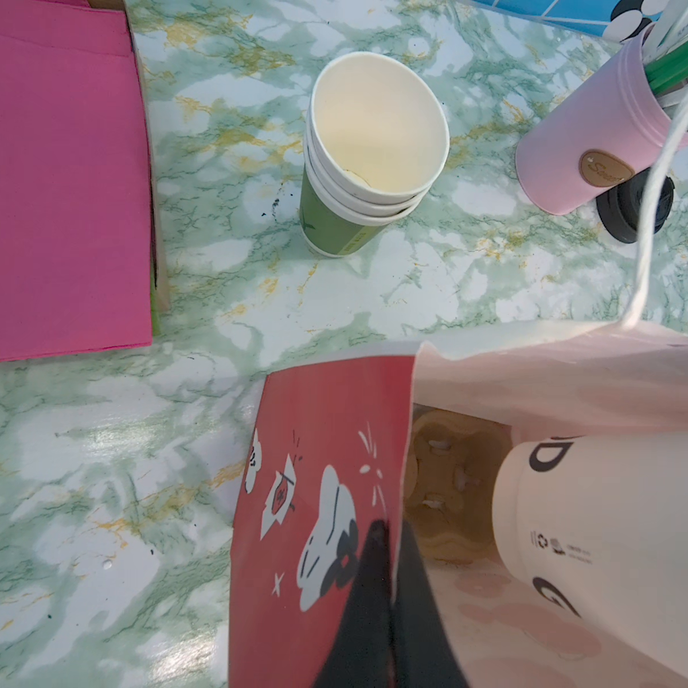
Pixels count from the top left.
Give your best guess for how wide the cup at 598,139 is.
0.100 m.
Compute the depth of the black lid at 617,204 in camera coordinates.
0.480 m.
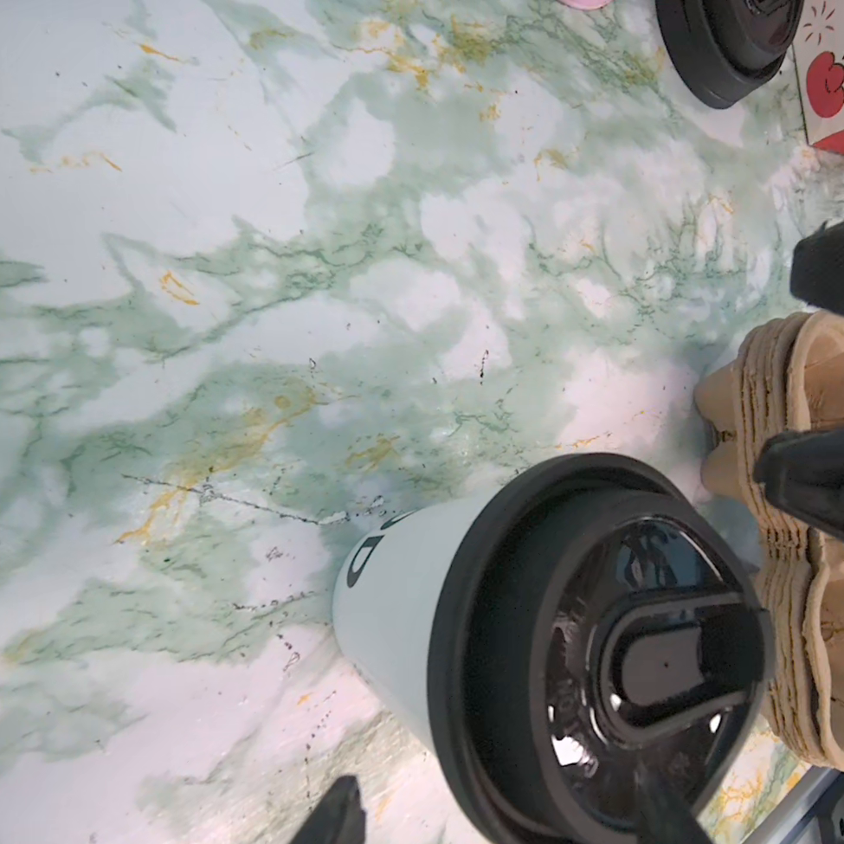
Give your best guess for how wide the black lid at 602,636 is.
0.080 m.
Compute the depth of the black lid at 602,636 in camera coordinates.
0.118 m.
